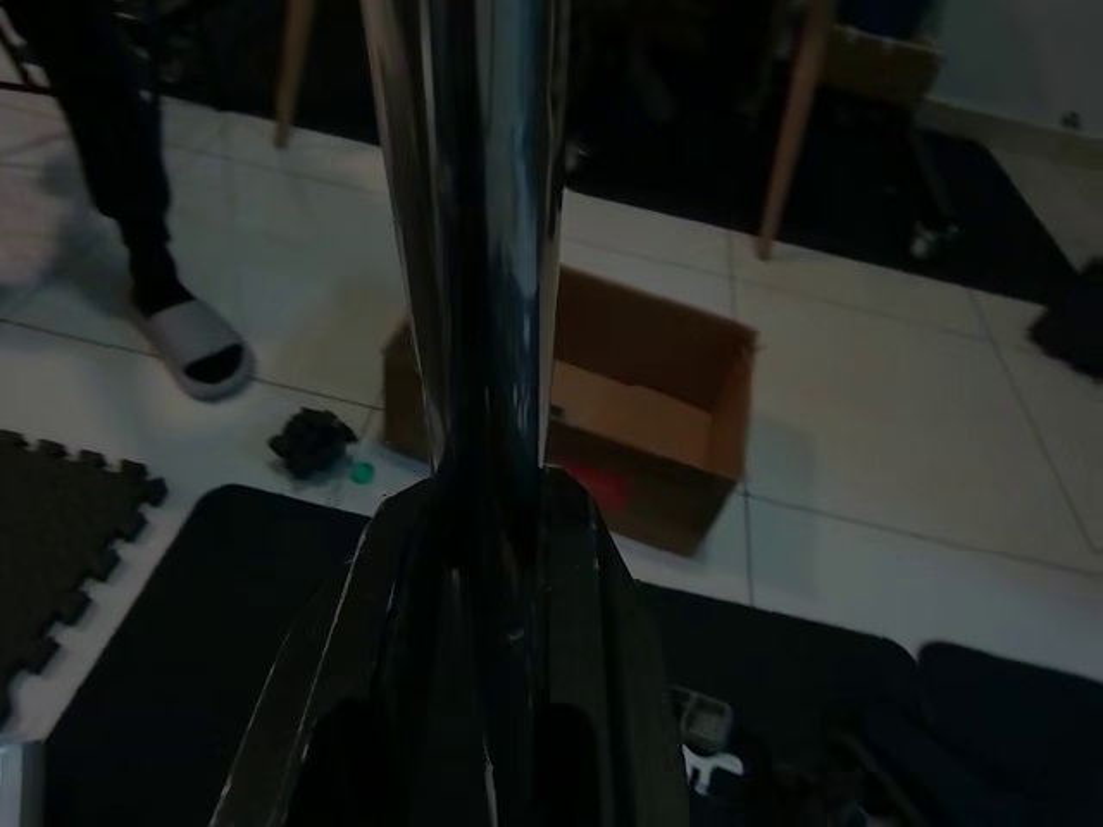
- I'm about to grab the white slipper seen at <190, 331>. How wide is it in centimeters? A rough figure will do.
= 9
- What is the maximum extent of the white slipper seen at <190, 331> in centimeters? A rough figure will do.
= 14
